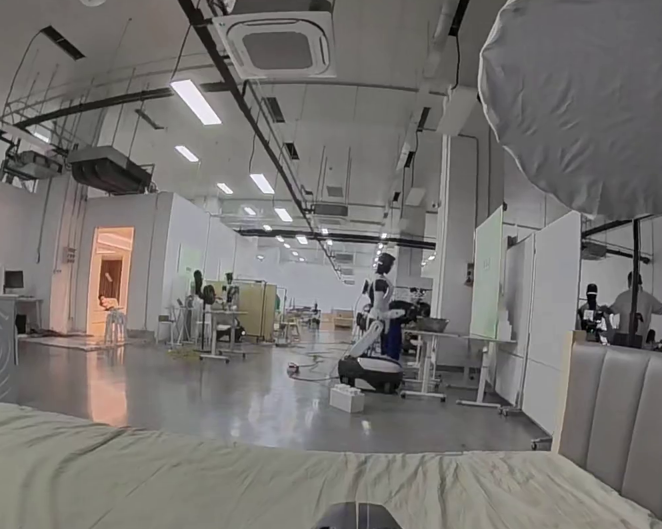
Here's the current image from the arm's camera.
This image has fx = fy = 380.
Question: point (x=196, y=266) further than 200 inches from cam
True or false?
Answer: true

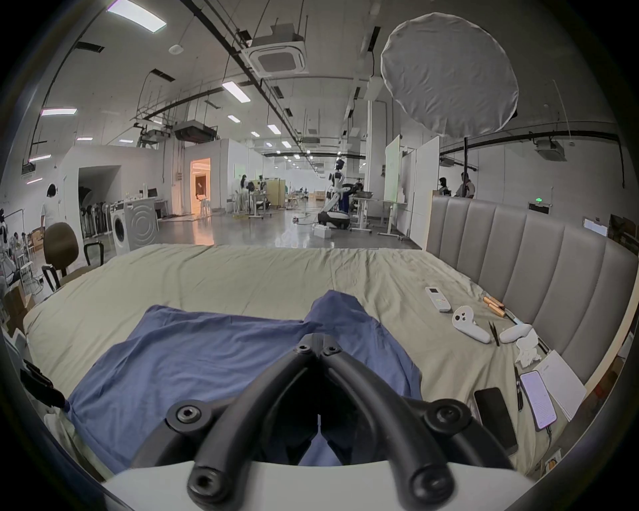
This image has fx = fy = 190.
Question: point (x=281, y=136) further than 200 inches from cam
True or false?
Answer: true

